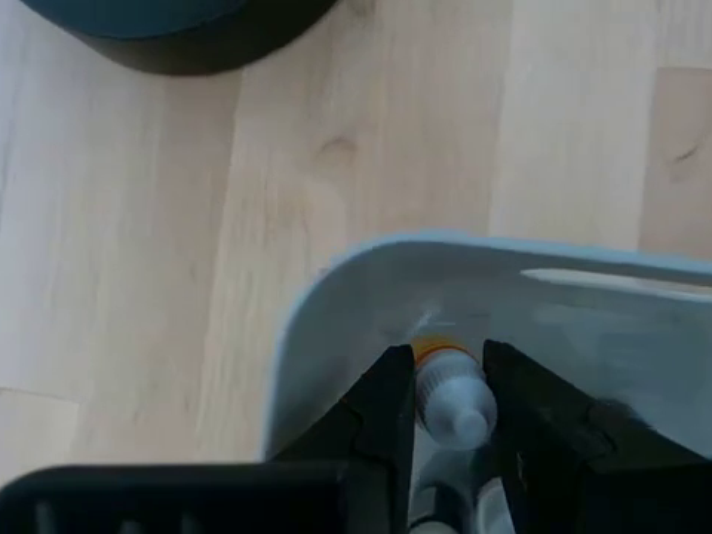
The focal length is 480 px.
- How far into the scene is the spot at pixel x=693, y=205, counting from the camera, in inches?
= 5.2
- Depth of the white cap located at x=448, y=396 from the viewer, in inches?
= 3.4
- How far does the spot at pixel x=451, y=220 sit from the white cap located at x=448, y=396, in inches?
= 3.0
